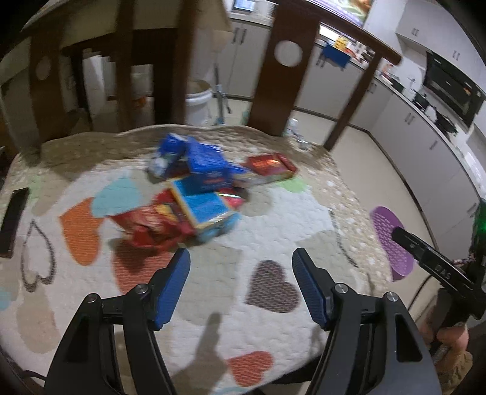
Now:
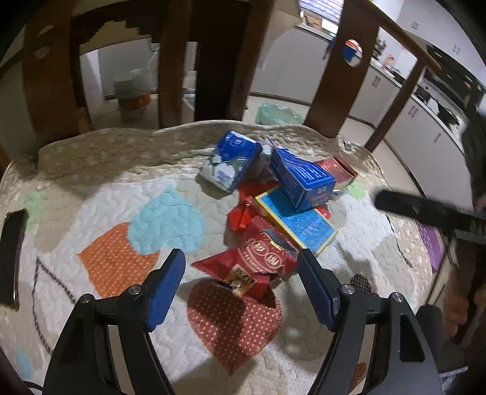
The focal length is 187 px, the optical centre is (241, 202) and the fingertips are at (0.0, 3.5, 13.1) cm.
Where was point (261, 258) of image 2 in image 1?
[142, 215]
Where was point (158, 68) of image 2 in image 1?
[116, 85]
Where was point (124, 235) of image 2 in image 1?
[89, 205]
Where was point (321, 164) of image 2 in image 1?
[256, 159]
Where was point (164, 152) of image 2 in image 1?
[125, 149]
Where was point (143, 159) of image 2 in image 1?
[111, 155]
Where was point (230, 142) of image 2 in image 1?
[166, 141]
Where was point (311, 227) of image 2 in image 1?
[204, 205]
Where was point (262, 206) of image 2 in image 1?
[172, 187]
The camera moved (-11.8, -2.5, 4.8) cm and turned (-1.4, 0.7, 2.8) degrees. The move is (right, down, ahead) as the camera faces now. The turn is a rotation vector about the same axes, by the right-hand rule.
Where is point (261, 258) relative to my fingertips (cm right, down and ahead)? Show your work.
Same point in image 1: (142, 215)
Lens distortion: too large to triangulate
Depth ≈ 12.5 cm
Right of the camera = (x - centre x) · depth / focal length = (261 - 241) · 12.5 / 187 = 1.3 cm
Down from the camera = (y - centre y) · depth / focal length = (258 - 202) · 12.5 / 187 = 3.7 cm
Offset = (right, down, depth) - fingertips = (1.3, 3.7, 12.5) - (0.0, 3.5, 13.1) = (1.3, 0.2, -0.6) cm
Between the fingers? yes
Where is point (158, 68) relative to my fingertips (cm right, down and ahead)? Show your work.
Same point in image 1: (116, 85)
Lens distortion: too large to triangulate
Depth ≈ 14.8 cm
Right of the camera ≈ -9.0 cm
Down from the camera ≈ -14.4 cm
Offset = (right, down, depth) - fingertips = (-9.0, -14.4, 14.8) - (0.0, 3.5, 13.1) = (-9.0, -17.9, 1.7) cm
Between the fingers? no
